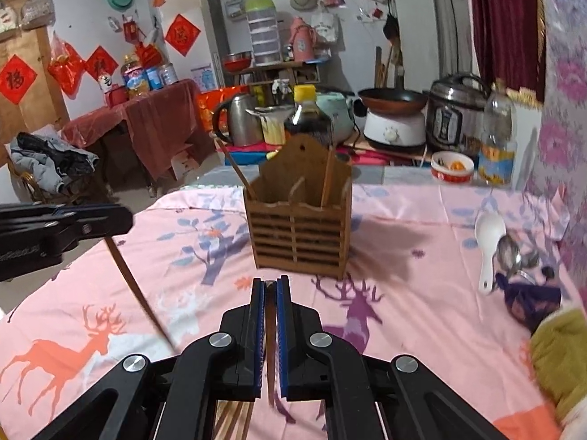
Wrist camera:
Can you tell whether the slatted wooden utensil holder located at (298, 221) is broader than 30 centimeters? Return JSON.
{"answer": false}
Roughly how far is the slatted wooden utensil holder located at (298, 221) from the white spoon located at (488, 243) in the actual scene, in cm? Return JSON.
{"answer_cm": 34.6}
